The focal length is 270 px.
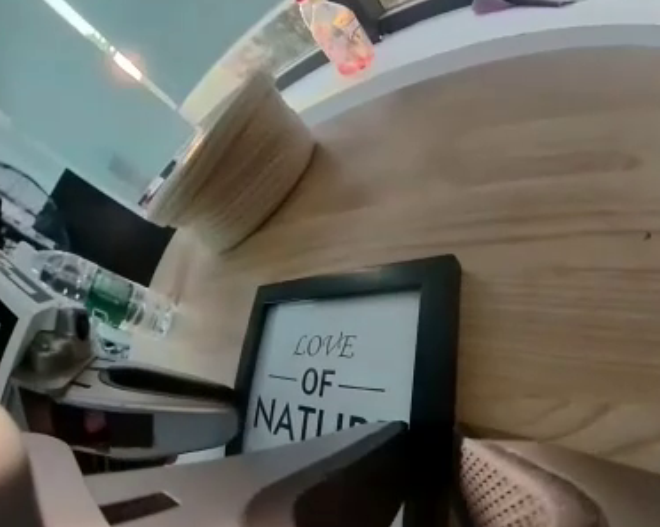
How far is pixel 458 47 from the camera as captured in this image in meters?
0.40

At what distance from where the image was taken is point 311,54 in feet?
3.08

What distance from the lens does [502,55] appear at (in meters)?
0.37

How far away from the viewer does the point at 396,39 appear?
0.62 m

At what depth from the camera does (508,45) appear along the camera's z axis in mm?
344

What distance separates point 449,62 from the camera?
43.3 centimetres
